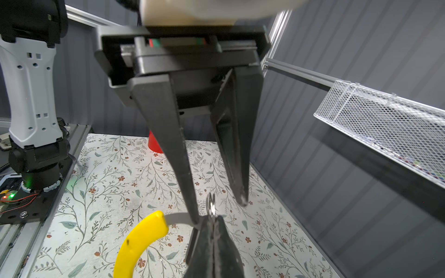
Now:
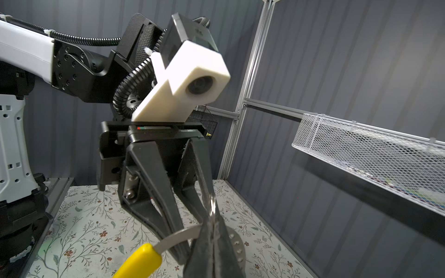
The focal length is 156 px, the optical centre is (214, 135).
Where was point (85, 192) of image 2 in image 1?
[102, 140]
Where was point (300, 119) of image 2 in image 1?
[328, 88]
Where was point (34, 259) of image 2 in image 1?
[64, 192]
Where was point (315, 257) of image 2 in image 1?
[313, 222]
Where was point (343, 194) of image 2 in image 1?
[357, 171]
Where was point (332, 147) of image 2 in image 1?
[363, 123]
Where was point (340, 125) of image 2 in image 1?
[376, 98]
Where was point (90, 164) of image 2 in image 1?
[106, 114]
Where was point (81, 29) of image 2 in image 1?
out of view
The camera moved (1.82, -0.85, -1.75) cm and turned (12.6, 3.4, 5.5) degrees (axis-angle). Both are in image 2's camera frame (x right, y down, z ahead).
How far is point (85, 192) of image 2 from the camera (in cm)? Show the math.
Match in image 1: (102, 140)
Lens distortion: small
Without the rotation = (102, 140) rotated by (-12.6, -3.4, -5.5) degrees = (85, 189)
Disparity in y = 189 - 192 = -3 px, too small to triangulate
Depth ~ 57.9 cm
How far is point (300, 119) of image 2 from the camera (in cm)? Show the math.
Match in image 1: (328, 88)
Lens distortion: small
Without the rotation = (328, 88) rotated by (-12.6, -3.4, -5.5) degrees = (307, 115)
Disparity in x = 307 - 300 = 7 px, too small to triangulate
Depth ~ 62.6 cm
